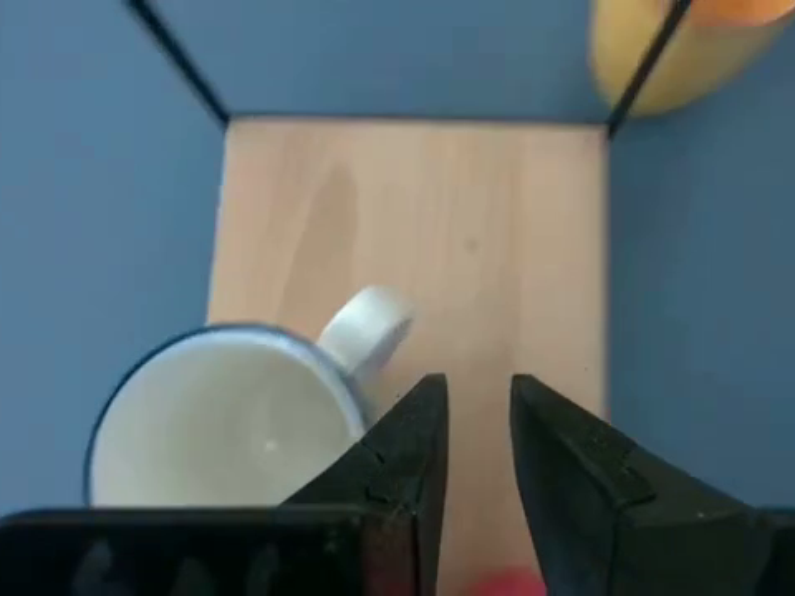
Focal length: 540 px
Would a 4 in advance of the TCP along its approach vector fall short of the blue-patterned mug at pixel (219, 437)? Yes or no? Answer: no
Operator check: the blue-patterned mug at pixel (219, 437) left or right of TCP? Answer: left
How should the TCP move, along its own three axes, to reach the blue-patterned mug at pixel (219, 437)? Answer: 3.0 in left, 1.6 in down, 1.7 in forward
